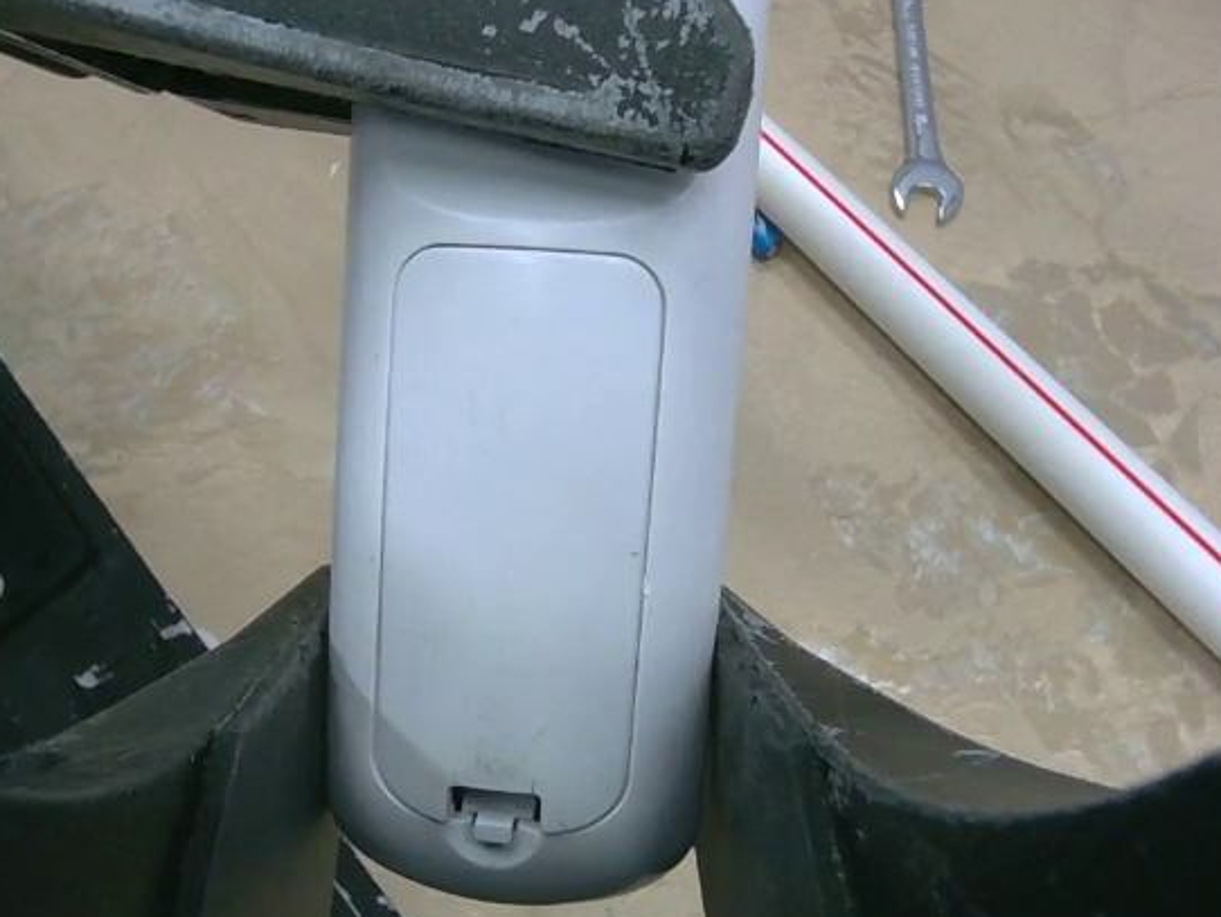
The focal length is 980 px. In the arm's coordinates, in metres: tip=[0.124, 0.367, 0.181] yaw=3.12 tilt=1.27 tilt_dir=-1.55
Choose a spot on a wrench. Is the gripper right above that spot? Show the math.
Wrench: at (922, 176)
Going straight down, the gripper lands at: (519, 594)
Error right in the picture ≈ 0.125 m
Error up in the picture ≈ 0.190 m
Picture right, in the arm's axes = (cos(yaw), sin(yaw)) = (cos(3.12), sin(3.12)) = (-1.000, 0.022)
Picture up, in the arm's axes = (-sin(yaw), cos(yaw)) = (-0.022, -1.000)
Move = error right · picture right + error up · picture up = 0.125 · (-1.000, 0.022) + 0.190 · (-0.022, -1.000) = (-0.129, -0.187) m
New position = tip + move = (0.124, 0.367) + (-0.129, -0.187) = (-0.005, 0.180) m
Distance to move = √((-0.129)² + (-0.187)²) = 0.227 m
Lined up (within 0.02 m)? 0.227 ≥ 0.02, so no
